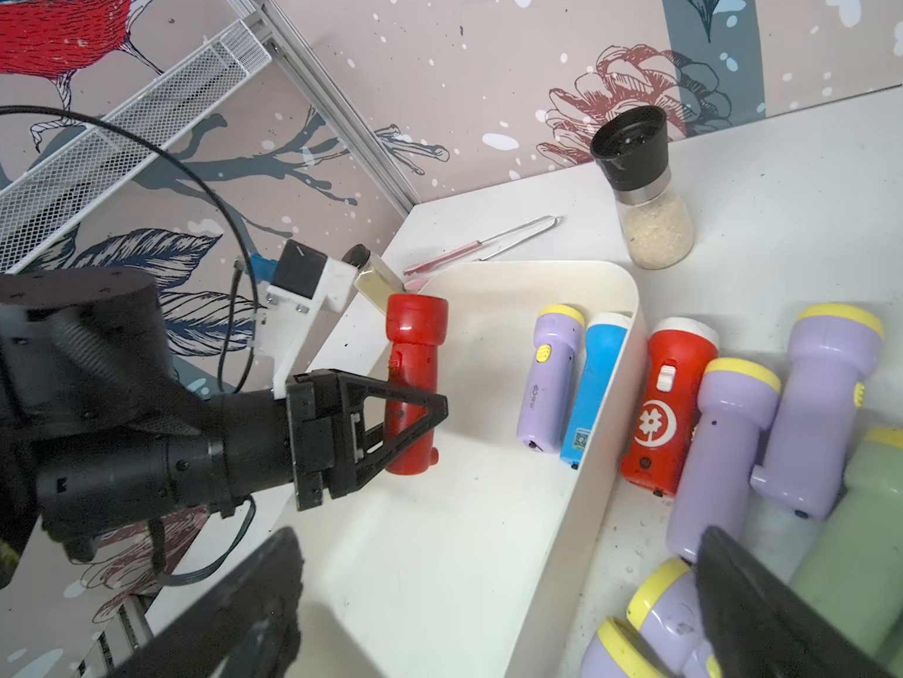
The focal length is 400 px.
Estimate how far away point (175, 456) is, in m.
0.205
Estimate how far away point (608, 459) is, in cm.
26.9
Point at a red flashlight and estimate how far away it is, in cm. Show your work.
Pixel: (684, 341)
Endpoints: (641, 486), (692, 319)
Size in pixels = √((692 − 641)² + (486 − 319)²) = 175 px
Physical size ≈ 11.6 cm
Depth = focal length × physical size ÷ size in pixels = 400 × 11.6 ÷ 175 = 26.5 cm
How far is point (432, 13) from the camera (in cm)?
54.6
